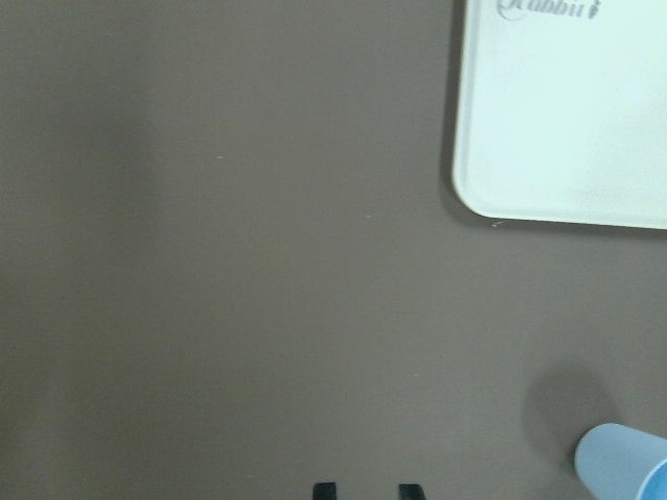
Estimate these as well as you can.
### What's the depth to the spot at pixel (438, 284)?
About 380 millimetres.

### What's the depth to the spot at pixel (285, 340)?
About 365 millimetres.

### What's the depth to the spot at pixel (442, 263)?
About 381 millimetres.

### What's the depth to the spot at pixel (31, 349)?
About 342 millimetres.

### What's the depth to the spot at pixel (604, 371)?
About 401 millimetres.

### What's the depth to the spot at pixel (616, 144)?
About 398 millimetres.

